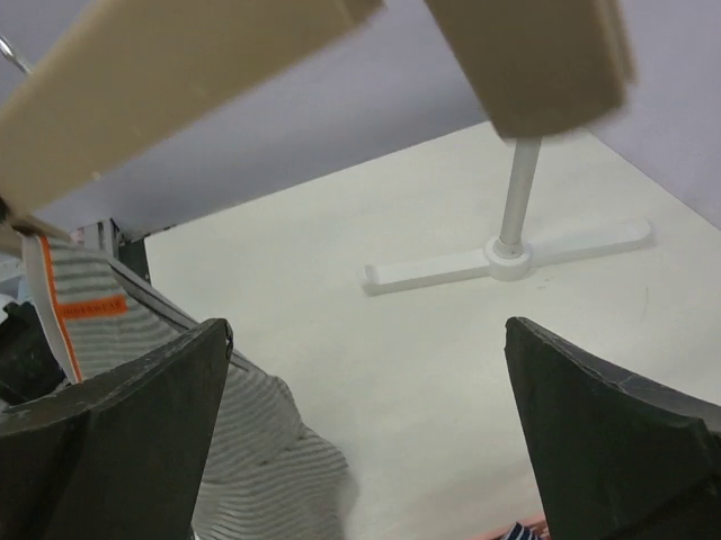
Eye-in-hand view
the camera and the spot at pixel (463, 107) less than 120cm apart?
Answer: Yep.
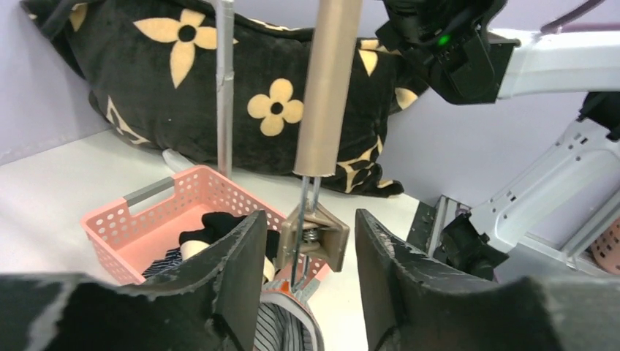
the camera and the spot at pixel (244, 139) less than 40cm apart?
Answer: Nope.
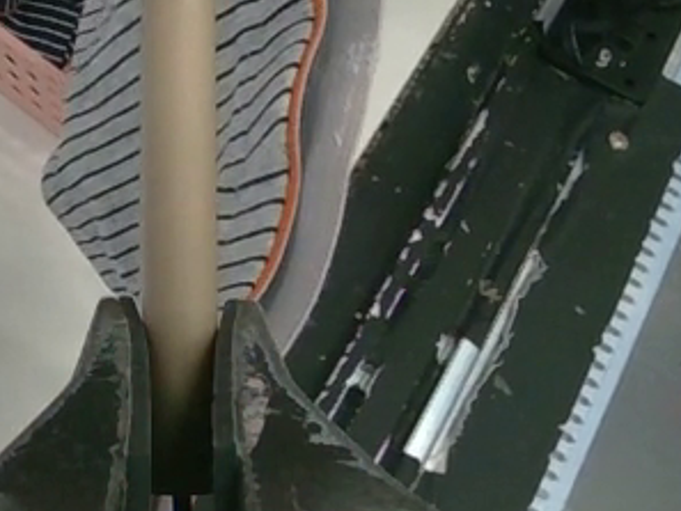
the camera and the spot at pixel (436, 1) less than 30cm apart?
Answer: Nope.
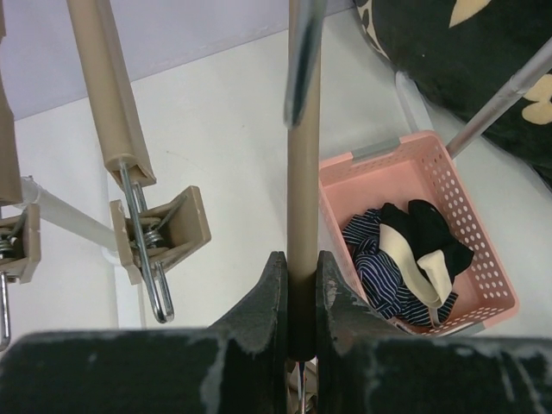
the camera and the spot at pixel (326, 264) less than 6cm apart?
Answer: Nope.
